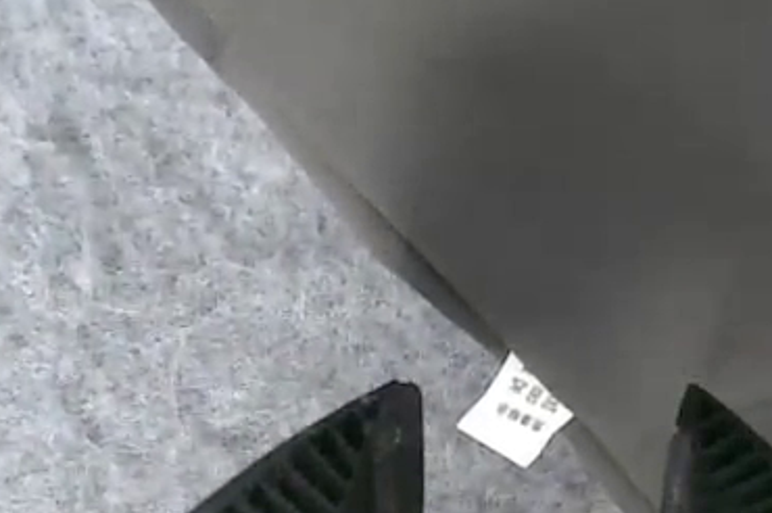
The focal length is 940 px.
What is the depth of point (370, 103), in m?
0.13
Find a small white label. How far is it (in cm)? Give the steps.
Position in the image: (518, 416)
Edge pixels: (490, 447), (542, 384)
Size in the image = √((542 - 490)² + (447 - 384)²) = 82 px
Real size ≈ 1.2 cm
Distance = focal length × real size / size in the image = 940 × 1.2 / 82 = 13.8 cm
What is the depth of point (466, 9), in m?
0.12
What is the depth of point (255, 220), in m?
0.19
